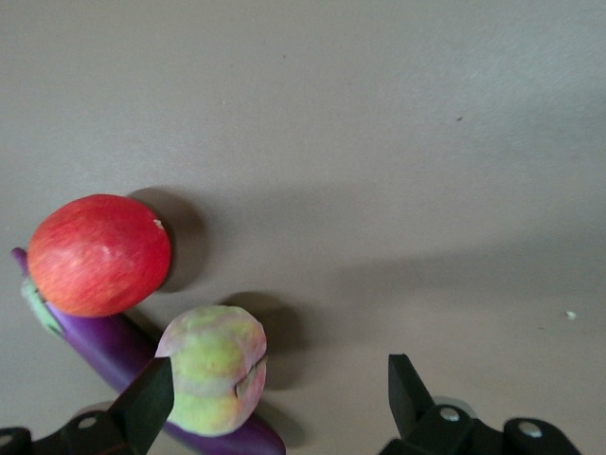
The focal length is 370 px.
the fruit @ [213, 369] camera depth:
203 millimetres
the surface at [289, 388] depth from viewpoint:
272 millimetres
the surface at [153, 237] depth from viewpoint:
228 millimetres
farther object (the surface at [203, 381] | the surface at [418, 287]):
The surface at [418, 287]
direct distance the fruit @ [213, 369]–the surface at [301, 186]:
122 millimetres
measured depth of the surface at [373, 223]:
237 millimetres
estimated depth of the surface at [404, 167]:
227 millimetres
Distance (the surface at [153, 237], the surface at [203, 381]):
91 millimetres
